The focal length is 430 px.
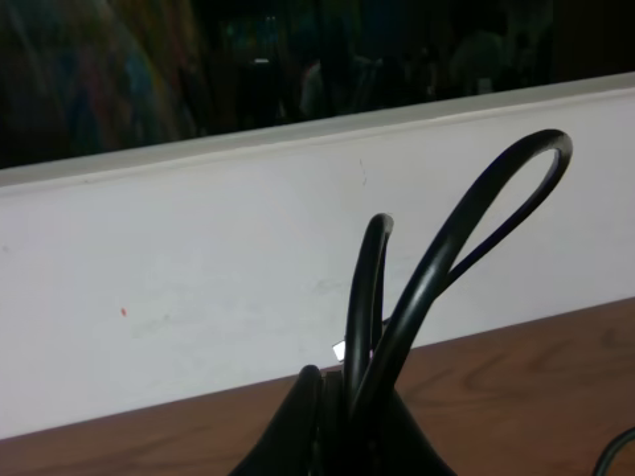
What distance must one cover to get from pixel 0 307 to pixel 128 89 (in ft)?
1.130

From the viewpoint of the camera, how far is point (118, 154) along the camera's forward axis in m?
0.595

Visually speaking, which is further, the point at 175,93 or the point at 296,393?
the point at 175,93

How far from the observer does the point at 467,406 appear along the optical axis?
575 millimetres

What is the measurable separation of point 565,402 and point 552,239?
0.253 m

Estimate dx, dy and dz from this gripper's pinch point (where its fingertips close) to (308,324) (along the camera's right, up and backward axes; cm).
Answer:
(-1.7, -10.0, -57.1)

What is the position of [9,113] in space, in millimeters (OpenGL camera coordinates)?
(-415, 169, -604)

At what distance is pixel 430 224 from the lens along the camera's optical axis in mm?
636

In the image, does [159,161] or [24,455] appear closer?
[159,161]

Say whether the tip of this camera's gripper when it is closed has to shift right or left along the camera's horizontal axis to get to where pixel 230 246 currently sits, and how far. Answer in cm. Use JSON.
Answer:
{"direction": "left", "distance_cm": 12.6}

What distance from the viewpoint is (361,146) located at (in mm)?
588

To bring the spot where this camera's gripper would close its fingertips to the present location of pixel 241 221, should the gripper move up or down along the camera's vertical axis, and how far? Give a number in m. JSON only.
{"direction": "up", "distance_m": 0.057}

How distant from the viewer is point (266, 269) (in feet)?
2.063

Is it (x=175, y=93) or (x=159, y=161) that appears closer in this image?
(x=159, y=161)

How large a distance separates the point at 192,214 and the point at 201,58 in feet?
0.716

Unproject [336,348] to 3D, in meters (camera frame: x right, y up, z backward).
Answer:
(0.031, -0.175, -0.682)

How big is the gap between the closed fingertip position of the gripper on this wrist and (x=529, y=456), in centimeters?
51.7

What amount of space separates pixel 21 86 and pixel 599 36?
2.779ft

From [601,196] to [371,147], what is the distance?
1.284ft

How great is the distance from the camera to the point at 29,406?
2.167 feet

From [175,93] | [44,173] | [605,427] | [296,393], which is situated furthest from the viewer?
[175,93]

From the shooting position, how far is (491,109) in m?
0.594

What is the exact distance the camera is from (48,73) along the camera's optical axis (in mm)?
593

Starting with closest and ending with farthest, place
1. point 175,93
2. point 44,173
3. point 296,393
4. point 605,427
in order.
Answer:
point 296,393
point 605,427
point 44,173
point 175,93

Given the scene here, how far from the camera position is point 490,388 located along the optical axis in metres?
0.598

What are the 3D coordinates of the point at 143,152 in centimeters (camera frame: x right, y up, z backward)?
(-23.2, 11.4, -59.1)

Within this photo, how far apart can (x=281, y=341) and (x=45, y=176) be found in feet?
1.279
